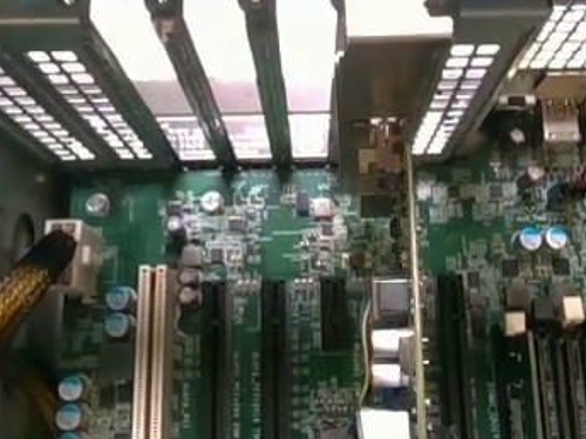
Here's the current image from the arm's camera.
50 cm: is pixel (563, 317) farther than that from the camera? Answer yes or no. No.
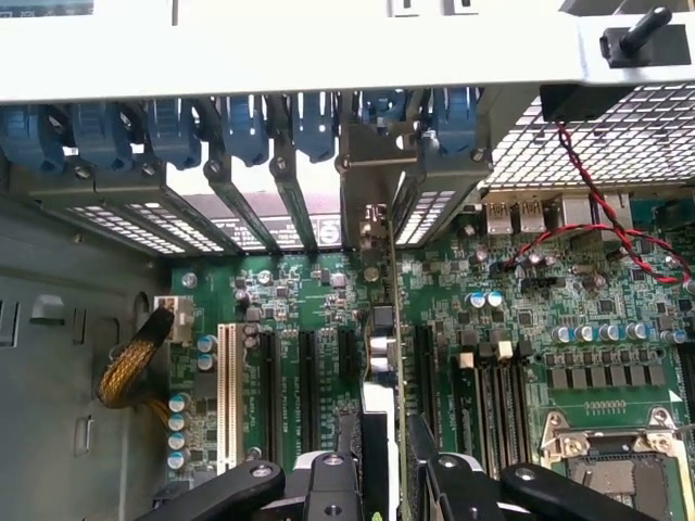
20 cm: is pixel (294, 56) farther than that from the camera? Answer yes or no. No.
